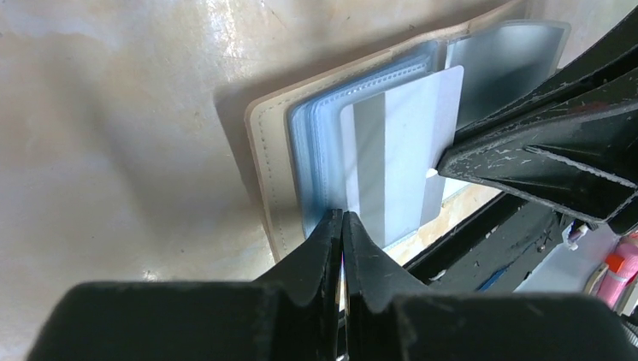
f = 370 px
1. How far away does the point at 205,68 sit from the point where this was shot? Use a full sentence.
Measured from the camera, the point at 205,68 is 105 mm away.
2. Depth order question: does the point at 372,3 come after the point at 549,227 going away from the camera? Return a boolean.
False
3. i need the depth for the point at 375,52
Use a full sentence.
The distance between the camera and the point at 375,52 comes out to 139 mm.
4. Quick one: the point at 434,140 nearer the lens than the point at 575,259? Return a boolean.
True
5. What's the camera depth reading for the point at 314,2? Use a full sentence.
From the lens, the point at 314,2 is about 116 mm away.
6. Give an estimate of the distance between the point at 372,3 and the point at 205,68. Use a full sentence.
distance from the point at 372,3 to the point at 205,68 is roughly 65 mm
